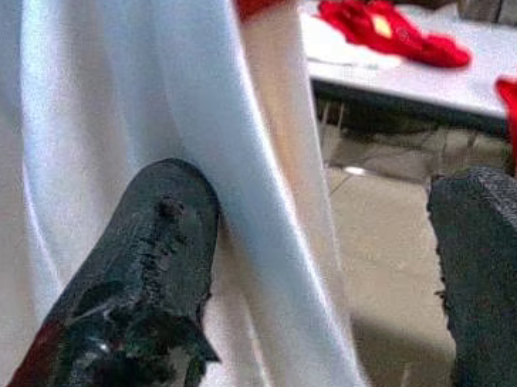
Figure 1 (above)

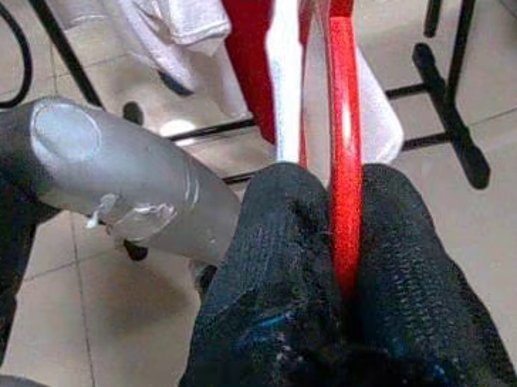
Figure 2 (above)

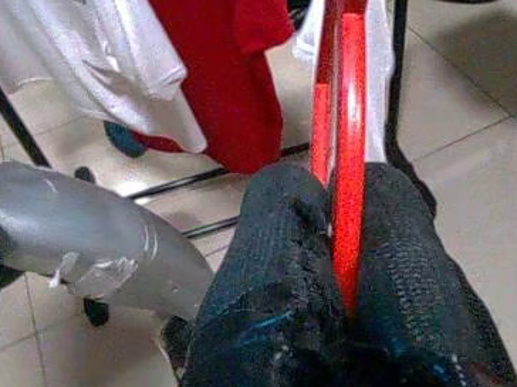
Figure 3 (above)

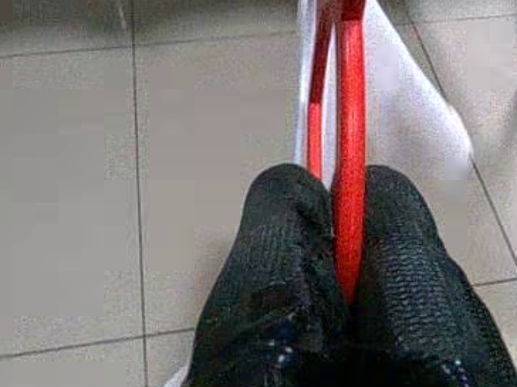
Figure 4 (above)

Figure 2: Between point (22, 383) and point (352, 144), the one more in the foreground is point (352, 144).
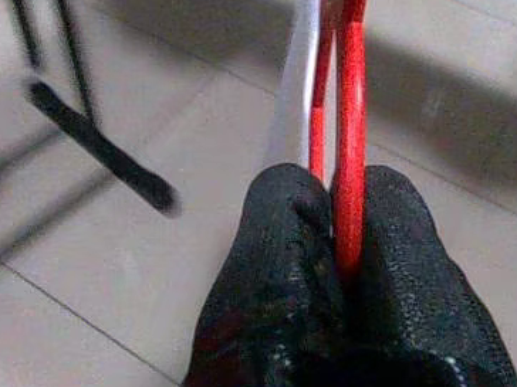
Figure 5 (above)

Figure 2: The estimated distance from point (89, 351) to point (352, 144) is 104.0 centimeters.
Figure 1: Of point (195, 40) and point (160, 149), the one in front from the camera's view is point (195, 40).
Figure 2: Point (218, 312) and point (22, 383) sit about 35.2 centimeters from each other.
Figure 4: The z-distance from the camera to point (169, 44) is 109.2 centimeters.
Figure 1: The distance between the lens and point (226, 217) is 9.5 centimeters.
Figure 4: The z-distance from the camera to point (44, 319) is 82.9 centimeters.
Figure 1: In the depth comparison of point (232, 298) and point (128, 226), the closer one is point (128, 226).
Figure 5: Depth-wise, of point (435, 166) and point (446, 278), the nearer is point (446, 278).
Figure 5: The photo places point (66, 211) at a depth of 95.2 centimeters.
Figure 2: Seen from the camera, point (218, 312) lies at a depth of 6.5 centimeters.
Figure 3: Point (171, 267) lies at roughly 60.2 centimeters from the camera.
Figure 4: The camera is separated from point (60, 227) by 89.7 centimeters.
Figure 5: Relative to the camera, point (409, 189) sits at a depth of 8.2 centimeters.
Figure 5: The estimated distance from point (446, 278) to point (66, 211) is 94.9 centimeters.
